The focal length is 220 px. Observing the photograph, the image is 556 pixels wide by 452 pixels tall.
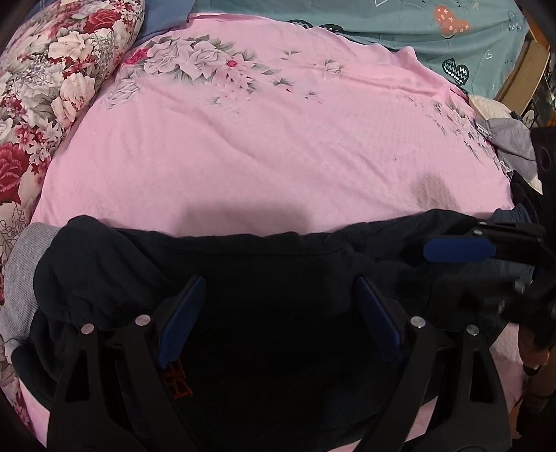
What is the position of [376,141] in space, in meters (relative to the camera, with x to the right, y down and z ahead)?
(0.111, -0.095, 0.214)

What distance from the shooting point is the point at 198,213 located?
0.480 ft

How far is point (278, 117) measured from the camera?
202 millimetres

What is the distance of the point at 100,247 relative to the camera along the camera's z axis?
10.6 cm

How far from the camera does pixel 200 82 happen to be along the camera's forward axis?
8.23 inches

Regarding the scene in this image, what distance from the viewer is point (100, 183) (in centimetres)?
14.1

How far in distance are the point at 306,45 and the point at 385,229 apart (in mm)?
358

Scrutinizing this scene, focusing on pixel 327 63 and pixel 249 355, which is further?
pixel 327 63

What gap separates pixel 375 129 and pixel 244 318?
0.246 meters

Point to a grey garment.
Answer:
(22, 263)

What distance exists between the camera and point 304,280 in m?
0.117

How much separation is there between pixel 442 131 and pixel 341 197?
0.305 m

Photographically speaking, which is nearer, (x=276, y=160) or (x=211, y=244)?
(x=211, y=244)

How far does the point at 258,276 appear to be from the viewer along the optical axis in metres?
0.117

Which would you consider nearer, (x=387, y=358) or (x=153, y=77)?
(x=387, y=358)

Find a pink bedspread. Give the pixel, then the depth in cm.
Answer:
[264,137], 18.6 cm

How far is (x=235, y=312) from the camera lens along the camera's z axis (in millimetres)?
109

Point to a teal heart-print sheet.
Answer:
[419, 28]

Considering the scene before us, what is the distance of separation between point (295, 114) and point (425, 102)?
331mm

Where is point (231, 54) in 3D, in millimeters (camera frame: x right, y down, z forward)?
(-67, -248, 236)
